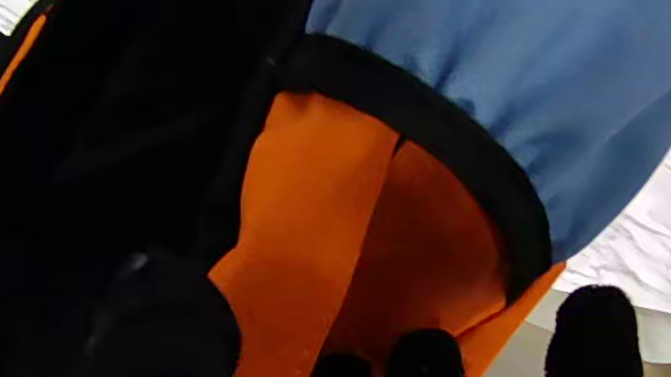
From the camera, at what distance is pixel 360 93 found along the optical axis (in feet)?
0.410

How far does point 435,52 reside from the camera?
0.412 ft

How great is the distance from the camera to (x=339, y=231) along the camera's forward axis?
12.0cm

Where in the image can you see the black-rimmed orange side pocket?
[382, 209]

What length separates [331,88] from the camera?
12.7cm

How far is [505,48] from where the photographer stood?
0.125 m

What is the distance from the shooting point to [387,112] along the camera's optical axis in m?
0.125

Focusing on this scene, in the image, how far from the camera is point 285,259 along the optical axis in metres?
0.118

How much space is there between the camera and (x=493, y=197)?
125 mm

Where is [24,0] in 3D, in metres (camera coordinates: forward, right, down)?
(0.714, -0.295, -0.175)
